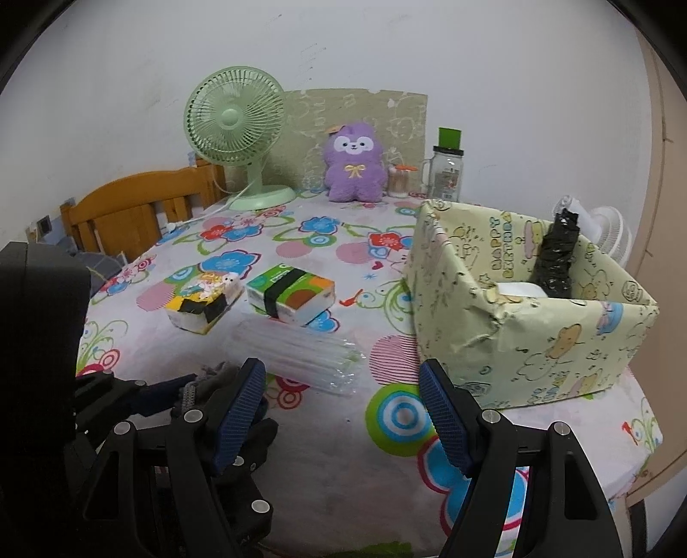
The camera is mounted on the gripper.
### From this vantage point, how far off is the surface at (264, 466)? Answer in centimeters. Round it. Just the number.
13

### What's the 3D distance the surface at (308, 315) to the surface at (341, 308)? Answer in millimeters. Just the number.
38

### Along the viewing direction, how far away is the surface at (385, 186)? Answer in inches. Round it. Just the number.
24

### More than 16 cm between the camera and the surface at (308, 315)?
Yes.

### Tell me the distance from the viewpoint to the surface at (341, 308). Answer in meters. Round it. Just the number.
0.25

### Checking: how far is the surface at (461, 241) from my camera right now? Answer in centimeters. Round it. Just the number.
23

